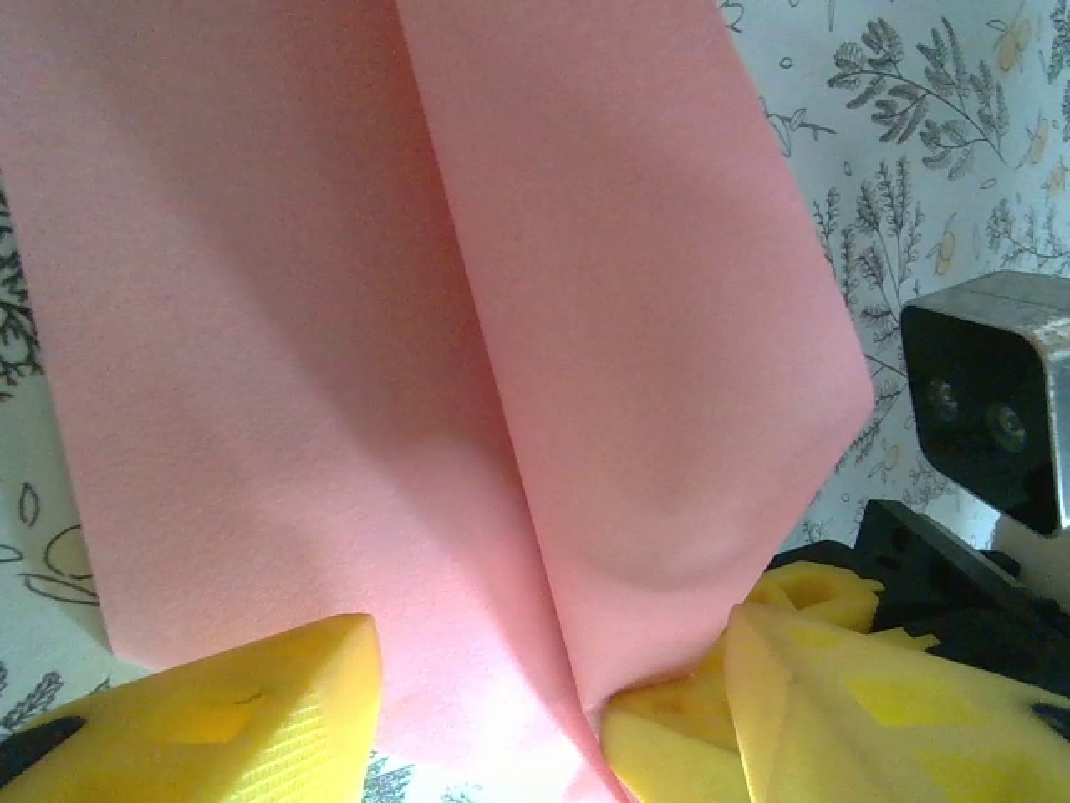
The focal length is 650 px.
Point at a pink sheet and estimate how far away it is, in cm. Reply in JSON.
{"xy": [291, 442], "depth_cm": 9.3}
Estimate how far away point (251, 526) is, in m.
0.092
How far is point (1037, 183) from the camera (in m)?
0.237
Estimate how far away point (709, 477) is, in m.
0.098
